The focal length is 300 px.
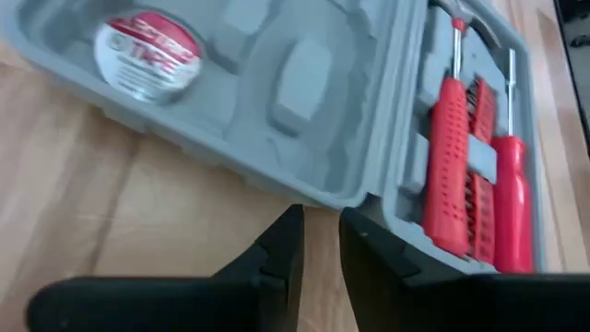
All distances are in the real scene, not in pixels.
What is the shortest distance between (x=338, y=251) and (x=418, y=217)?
0.129 ft

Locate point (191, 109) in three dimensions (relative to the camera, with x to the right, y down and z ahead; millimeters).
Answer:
(-39, -22, 110)

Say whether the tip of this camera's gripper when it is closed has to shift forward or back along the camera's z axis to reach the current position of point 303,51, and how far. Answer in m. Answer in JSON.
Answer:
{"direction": "forward", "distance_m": 0.025}

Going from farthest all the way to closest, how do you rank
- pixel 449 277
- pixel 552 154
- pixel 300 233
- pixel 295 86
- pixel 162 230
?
pixel 552 154, pixel 295 86, pixel 162 230, pixel 300 233, pixel 449 277

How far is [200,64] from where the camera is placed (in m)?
0.115

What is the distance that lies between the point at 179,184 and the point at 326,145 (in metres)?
0.059

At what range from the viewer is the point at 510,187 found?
0.175 m

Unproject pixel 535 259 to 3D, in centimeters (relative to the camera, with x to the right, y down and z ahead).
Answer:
(13.8, 5.3, 17.1)

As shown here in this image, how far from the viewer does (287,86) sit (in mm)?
125

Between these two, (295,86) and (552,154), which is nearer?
(295,86)

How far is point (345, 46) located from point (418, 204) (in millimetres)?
86

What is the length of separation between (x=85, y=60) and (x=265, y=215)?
84mm

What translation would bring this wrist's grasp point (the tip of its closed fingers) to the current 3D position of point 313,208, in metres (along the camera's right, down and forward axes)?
(-0.003, -0.001, 0.025)

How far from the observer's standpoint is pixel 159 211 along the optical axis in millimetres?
104

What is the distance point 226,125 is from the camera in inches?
4.46

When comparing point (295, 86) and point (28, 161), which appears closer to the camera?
point (28, 161)

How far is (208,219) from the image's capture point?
0.111 meters

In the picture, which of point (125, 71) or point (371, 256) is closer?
point (371, 256)

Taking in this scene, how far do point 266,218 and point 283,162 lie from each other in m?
0.024

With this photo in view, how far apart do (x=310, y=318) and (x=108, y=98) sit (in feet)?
0.351

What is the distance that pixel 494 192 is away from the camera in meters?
0.175

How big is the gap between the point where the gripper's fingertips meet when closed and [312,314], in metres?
0.042

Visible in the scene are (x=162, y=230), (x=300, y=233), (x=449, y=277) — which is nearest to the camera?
(x=449, y=277)

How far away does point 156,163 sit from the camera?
0.107 meters

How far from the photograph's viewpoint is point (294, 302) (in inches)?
2.76

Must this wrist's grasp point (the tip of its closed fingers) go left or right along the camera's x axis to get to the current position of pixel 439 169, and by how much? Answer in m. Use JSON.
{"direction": "right", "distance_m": 0.058}

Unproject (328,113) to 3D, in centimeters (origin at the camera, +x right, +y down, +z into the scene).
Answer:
(1.4, -2.4, 13.0)
